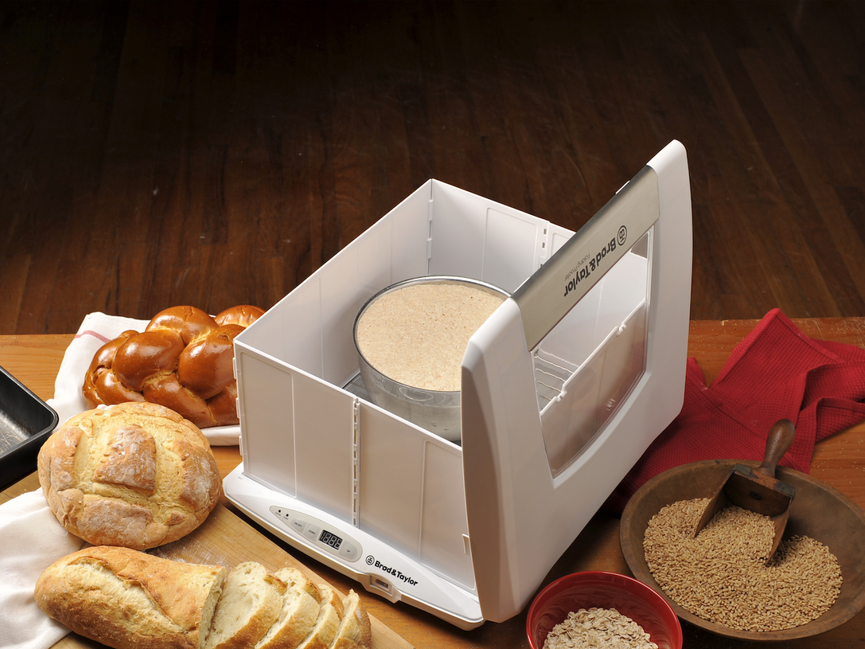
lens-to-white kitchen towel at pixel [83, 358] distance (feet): 6.1
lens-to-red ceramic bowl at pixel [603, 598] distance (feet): 5.1
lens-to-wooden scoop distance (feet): 5.3
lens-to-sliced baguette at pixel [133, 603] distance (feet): 4.9
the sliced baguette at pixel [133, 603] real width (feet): 0.3
